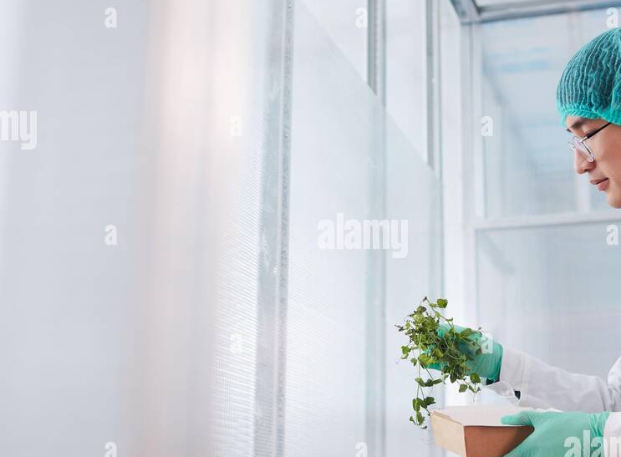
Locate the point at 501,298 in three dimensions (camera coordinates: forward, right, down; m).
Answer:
(3.51, 0.80, 0.30)

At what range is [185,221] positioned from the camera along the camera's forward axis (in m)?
1.02

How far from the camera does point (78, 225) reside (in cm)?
99

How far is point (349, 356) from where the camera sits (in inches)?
78.3

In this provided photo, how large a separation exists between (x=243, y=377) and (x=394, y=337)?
3.37 ft

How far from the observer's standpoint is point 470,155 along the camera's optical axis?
12.3 feet

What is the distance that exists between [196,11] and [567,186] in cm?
275

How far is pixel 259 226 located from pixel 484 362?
1.64 ft

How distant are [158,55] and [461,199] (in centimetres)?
277

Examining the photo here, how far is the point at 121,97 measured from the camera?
102 cm

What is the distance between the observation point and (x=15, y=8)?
1.06 meters

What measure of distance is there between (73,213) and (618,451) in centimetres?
76

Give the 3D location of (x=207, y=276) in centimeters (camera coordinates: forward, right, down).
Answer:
(105, -13, 6)

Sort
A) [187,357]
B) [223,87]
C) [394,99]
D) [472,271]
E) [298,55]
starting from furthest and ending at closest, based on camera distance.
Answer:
[472,271], [394,99], [298,55], [223,87], [187,357]

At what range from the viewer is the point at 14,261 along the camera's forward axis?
3.22 ft

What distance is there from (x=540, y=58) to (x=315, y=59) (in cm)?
214

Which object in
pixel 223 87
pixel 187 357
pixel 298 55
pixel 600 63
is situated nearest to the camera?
pixel 187 357

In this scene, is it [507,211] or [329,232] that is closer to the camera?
[329,232]

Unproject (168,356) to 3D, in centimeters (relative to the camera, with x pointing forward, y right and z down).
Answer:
(97, -16, 15)

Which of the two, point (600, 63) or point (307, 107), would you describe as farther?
point (307, 107)

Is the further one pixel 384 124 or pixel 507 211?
pixel 507 211

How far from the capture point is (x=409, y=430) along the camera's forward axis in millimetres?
2442

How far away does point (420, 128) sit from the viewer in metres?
3.10
